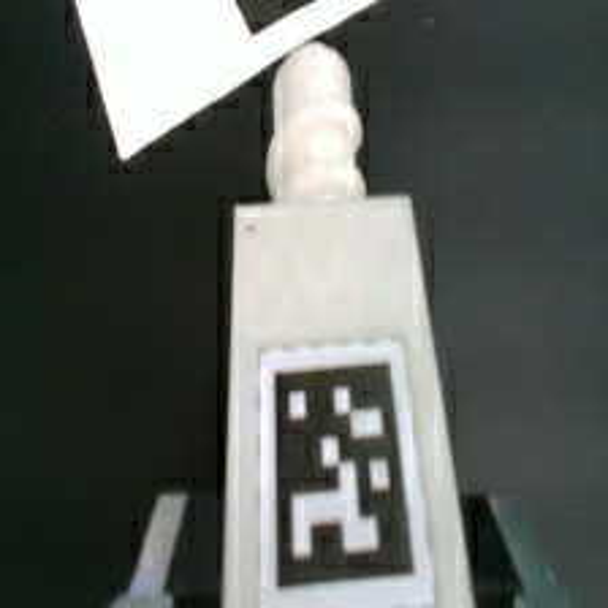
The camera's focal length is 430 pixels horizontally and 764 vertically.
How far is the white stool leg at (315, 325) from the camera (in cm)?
7.4
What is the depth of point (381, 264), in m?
0.079
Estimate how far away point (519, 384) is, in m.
0.112
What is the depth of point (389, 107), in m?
0.146
